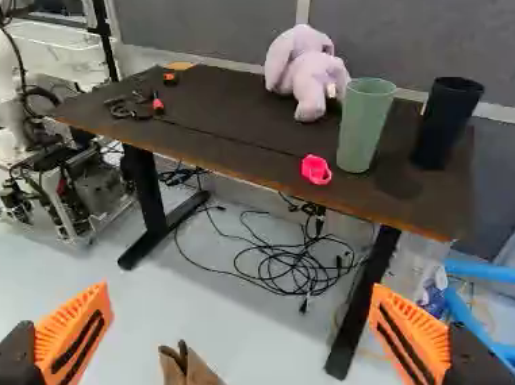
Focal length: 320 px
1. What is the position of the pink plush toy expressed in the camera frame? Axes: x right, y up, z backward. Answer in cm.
[16.4, 42.7, -86.0]
